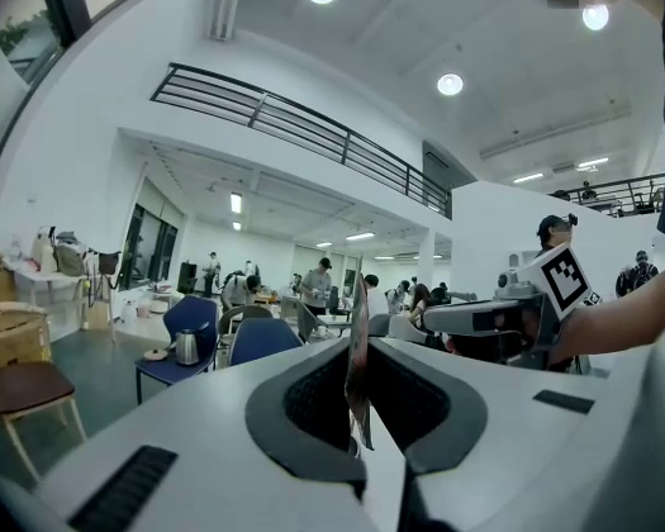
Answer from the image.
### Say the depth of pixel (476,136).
~15.2 feet

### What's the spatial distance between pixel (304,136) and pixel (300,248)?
~17.4 feet

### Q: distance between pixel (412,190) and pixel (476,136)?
~13.6 feet

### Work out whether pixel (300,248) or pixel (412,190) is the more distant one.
pixel (300,248)

